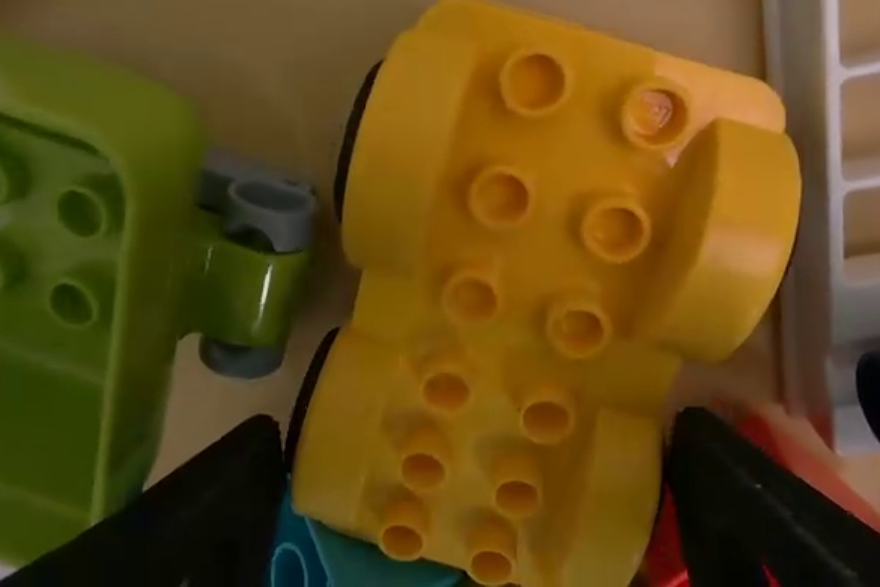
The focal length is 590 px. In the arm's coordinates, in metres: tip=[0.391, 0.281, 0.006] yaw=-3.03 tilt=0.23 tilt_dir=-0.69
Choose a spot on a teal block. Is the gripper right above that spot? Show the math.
Teal block: pixel (357, 559)
Where the gripper would land: (477, 444)
Error right in the picture ≈ -0.018 m
Error up in the picture ≈ -0.016 m
Picture right, in the arm's axes = (cos(yaw), sin(yaw)) = (cos(-3.03), sin(-3.03)) = (-0.994, -0.111)
Picture up, in the arm's axes = (-sin(yaw), cos(yaw)) = (0.111, -0.994)
Move = error right · picture right + error up · picture up = -0.018 · (-0.994, -0.111) + (-0.016) · (0.111, -0.994) = (0.016, 0.018) m
Goal = tip + move = (0.391, 0.281) + (0.016, 0.018) = (0.407, 0.299) m
Length of the move = √(0.016² + 0.018²) = 0.024 m
Lined up (within 0.02 m)? 0.024 ≥ 0.02, so no
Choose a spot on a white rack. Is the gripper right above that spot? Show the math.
White rack: pixel (804, 134)
Where the gripper would land: (477, 444)
Error right in the picture ≈ 0.049 m
Error up in the picture ≈ 0.048 m
Picture right, in the arm's axes = (cos(yaw), sin(yaw)) = (cos(-3.03), sin(-3.03)) = (-0.994, -0.111)
Picture up, in the arm's axes = (-sin(yaw), cos(yaw)) = (0.111, -0.994)
Move = error right · picture right + error up · picture up = 0.049 · (-0.994, -0.111) + 0.048 · (0.111, -0.994) = (-0.043, -0.053) m
Goal = tip + move = (0.391, 0.281) + (-0.043, -0.053) = (0.348, 0.228) m
Length of the move = √((-0.043)² + (-0.053)²) = 0.068 m
Lined up (within 0.02 m)? 0.068 ≥ 0.02, so no
